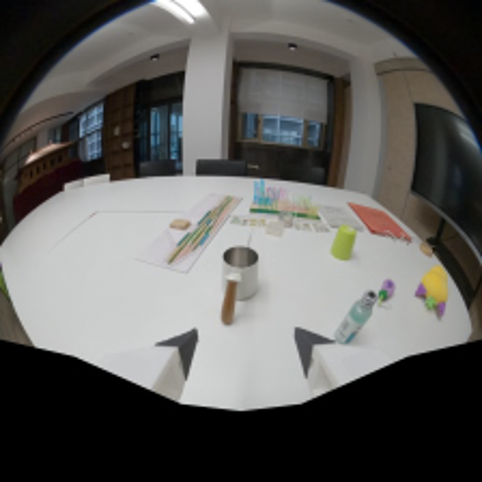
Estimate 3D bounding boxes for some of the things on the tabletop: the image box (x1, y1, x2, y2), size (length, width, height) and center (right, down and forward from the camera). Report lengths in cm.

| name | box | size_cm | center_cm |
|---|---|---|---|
| teal bottle | [334, 290, 377, 344] | [4.0, 2.8, 11.8] | [19.0, 14.1, 25.5] |

